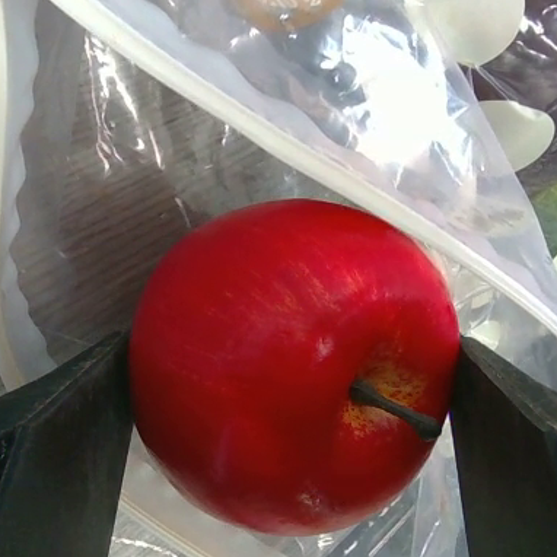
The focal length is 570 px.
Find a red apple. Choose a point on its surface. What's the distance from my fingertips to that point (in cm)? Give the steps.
Where the fingertips would meet: at (287, 347), depth ≈ 14.9 cm
Red apple: at (293, 312), depth ≈ 10.5 cm
Ahead = object depth − fingertip depth = 10.5 − 14.9 = -4.4 cm
Right of the fingertips ≈ 0.2 cm
Down from the fingertips ≈ -1.1 cm
Straight-line distance = √(ahead² + right² + down²) = √((-4.4)² + 0.2² + (-1.1)²) = 4.5 cm
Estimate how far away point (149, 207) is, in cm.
15.4
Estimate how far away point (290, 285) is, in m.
0.106
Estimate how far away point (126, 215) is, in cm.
15.0
